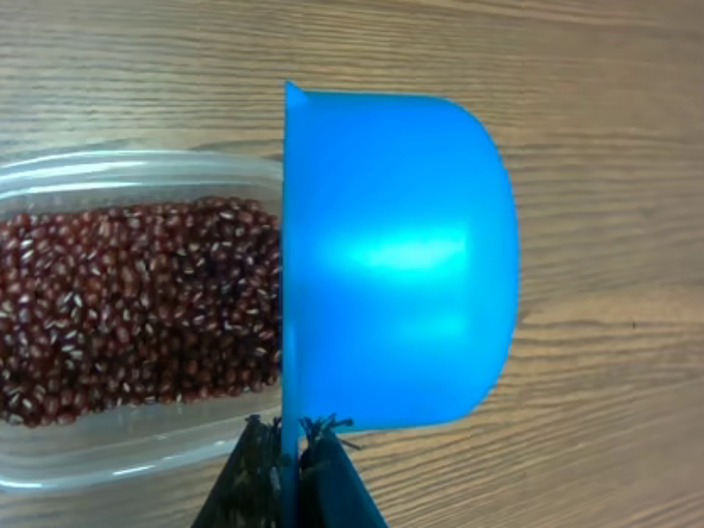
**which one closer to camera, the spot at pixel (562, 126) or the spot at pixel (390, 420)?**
the spot at pixel (390, 420)

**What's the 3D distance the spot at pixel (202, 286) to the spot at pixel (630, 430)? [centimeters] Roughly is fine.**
35 centimetres

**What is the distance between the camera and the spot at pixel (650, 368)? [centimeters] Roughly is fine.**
44 centimetres

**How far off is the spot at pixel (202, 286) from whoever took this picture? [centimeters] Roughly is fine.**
24 centimetres

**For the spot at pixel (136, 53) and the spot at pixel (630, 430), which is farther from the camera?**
the spot at pixel (630, 430)

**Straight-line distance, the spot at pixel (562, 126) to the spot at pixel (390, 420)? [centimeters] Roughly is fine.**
35 centimetres

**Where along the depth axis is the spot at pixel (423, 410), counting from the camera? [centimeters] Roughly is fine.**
11 centimetres

